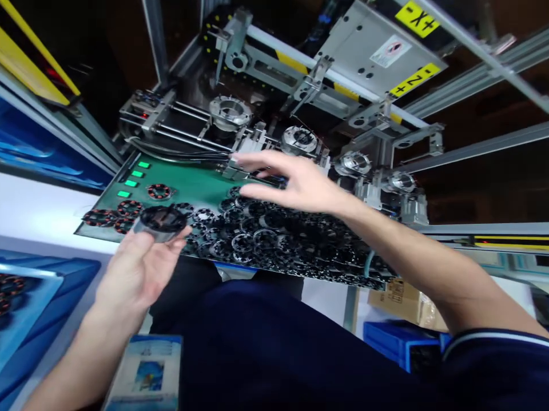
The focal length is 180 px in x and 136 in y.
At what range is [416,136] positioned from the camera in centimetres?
55.7

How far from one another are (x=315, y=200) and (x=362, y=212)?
2.56 inches

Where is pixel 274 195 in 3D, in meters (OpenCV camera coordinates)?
(-0.001, -0.018, 0.233)

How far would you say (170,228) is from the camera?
180mm

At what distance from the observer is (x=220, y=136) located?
46.8 centimetres

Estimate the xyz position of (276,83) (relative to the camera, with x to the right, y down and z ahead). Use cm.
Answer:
(0.2, -41.5, 46.1)

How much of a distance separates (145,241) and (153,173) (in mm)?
359

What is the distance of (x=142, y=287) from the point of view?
7.87 inches

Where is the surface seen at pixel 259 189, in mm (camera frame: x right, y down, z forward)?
(-21, -27, 233)

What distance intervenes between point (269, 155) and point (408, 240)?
0.24 m

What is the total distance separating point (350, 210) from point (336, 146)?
742 millimetres

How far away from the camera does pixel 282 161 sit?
0.23 meters

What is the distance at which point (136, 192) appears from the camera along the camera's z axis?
402 millimetres

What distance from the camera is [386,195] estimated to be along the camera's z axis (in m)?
0.81

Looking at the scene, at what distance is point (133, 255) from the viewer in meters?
0.17

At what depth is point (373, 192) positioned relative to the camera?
520mm

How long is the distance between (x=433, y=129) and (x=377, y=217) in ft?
1.52

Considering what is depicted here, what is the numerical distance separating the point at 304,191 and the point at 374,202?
1.164 feet
